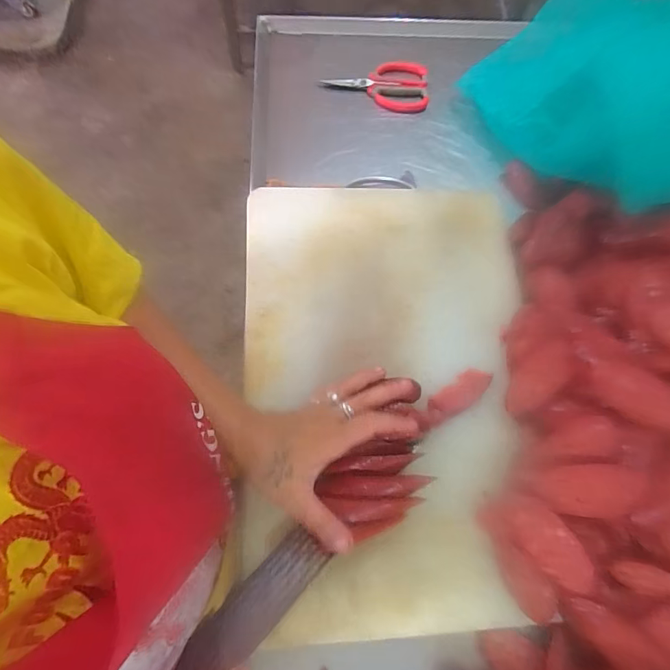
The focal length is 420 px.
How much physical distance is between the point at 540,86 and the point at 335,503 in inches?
20.14

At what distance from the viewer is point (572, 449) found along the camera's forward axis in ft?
1.204

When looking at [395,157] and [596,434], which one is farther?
[395,157]

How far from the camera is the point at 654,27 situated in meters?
0.409

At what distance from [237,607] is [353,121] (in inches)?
22.16

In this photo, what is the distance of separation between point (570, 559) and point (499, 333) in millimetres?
209

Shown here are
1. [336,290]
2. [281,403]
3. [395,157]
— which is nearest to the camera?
[281,403]

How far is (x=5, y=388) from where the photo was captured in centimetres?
16.6

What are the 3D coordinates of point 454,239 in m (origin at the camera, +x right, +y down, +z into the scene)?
(0.133, -0.107, 0.473)

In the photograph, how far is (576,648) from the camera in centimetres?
35.2

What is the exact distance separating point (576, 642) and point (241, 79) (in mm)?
1973

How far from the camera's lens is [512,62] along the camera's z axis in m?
0.517

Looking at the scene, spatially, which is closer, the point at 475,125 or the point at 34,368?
the point at 34,368

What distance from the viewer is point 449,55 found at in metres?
0.606

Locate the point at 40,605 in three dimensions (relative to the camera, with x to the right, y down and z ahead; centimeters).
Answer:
(-12.7, 11.6, 18.3)

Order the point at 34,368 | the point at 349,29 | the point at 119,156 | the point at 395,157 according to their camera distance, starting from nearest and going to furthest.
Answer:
the point at 34,368 < the point at 395,157 < the point at 349,29 < the point at 119,156

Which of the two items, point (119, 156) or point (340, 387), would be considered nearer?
point (340, 387)

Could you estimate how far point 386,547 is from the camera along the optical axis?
14.63 inches

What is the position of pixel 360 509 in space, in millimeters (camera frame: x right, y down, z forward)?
(20, 137, 334)

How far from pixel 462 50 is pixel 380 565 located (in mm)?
669

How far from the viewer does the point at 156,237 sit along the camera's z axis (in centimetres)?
145.5

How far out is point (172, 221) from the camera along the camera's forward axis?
1491 mm

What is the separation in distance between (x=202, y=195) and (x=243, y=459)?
1406 mm
